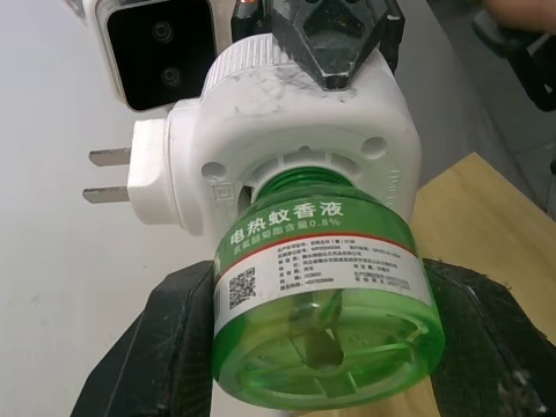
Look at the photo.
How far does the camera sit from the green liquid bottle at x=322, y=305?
Roughly 0.069 m
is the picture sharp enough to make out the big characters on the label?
yes, the big characters are readable, though the fine print is a bit soft.
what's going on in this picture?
a gripper is holding a white plug-in device with a green see-through bottle of liquid attached to it, with a light surface and something wooden behind.
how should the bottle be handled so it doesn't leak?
gently, keeping it upright
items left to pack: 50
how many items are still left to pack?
there are 50 items left to pack.
